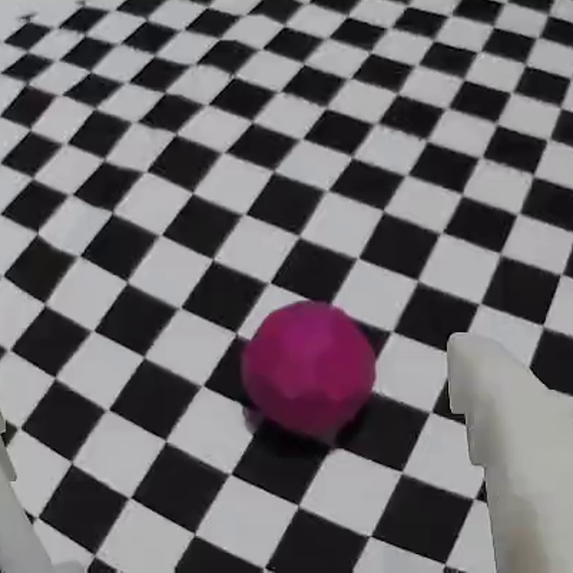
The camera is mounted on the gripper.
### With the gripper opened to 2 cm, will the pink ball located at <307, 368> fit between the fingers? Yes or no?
no

